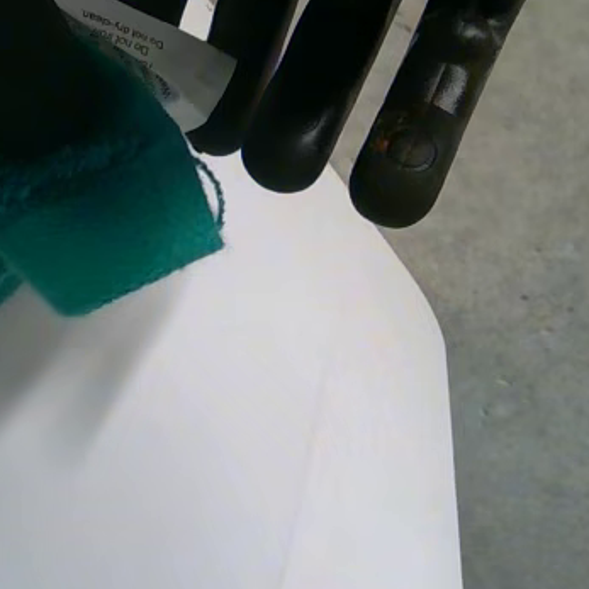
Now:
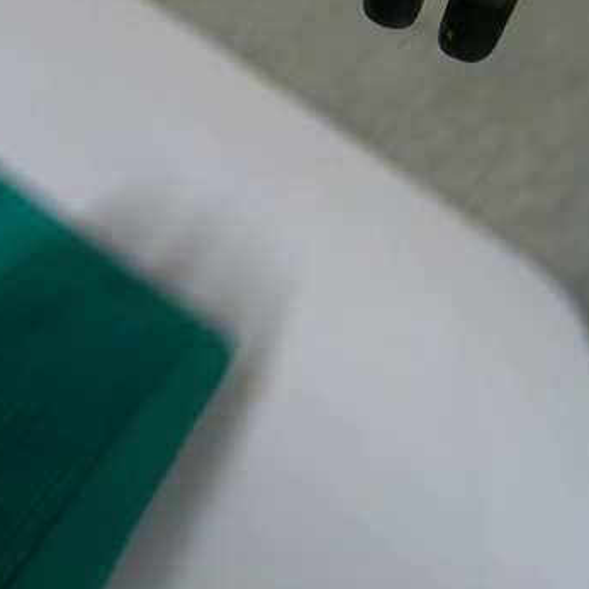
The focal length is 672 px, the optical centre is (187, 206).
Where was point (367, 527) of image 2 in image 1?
[174, 504]
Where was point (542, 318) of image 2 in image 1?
[412, 339]
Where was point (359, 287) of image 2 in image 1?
[246, 255]
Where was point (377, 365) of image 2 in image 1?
[240, 339]
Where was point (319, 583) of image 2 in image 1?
[101, 555]
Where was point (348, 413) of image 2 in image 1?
[194, 379]
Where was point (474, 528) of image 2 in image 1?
[285, 530]
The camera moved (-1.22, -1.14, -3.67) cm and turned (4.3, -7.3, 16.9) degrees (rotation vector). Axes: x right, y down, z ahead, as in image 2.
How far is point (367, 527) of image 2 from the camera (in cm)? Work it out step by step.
In image 1: (174, 504)
Lens distortion: small
Corrected for the turn = (174, 504) rotated by (-4.3, 7.3, -16.9) degrees = (360, 548)
Shift in y = 548 - 527 = 21 px
Pixels from centre = 548 - 206 = 342 px
Depth = (focal length * move down - pixels from centre * move ahead) / shift = (672 * (-1.14) - 342 * (-3.67)) / 21 = (-766.08 - (-1255.14)) / 21 = 489.06 / 21 = 23.3 cm
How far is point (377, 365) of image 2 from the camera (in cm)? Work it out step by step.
In image 1: (240, 339)
Lens distortion: small
Corrected for the turn = (240, 339) rotated by (-4.3, 7.3, -16.9) degrees = (374, 360)
Shift in y = 360 - 365 = -5 px, too small to triangulate
Depth by eye ≈ 32.7 cm
